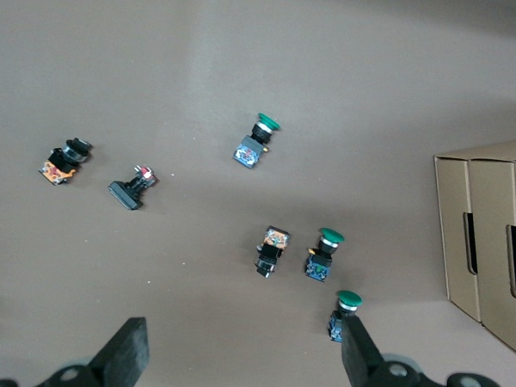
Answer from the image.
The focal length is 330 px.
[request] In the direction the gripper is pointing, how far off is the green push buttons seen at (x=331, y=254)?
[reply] Approx. 14.6 inches
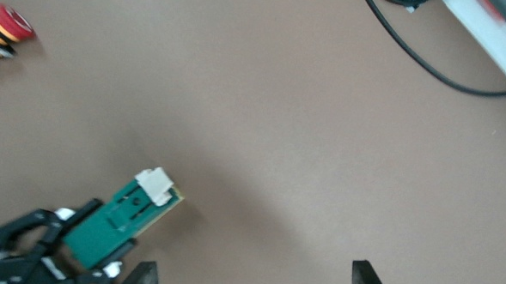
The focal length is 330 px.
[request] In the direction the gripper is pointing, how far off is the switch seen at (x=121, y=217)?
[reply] Approx. 7.1 inches
